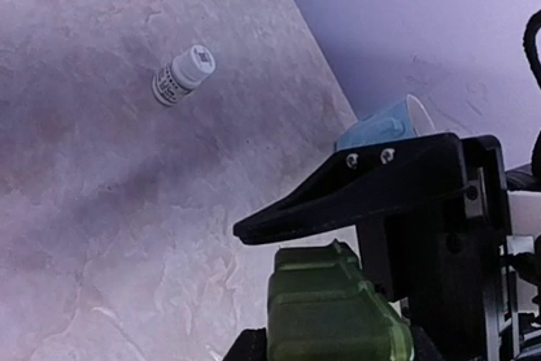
Stitching this image onto the right end of a panorama, would the pale blue mug sit nearer the stitch line than the far edge?
Answer:
No.
To tow the pale blue mug closer to the centre of the photo, which side of it should the rope be tied to, left or right?
Answer:
Left.
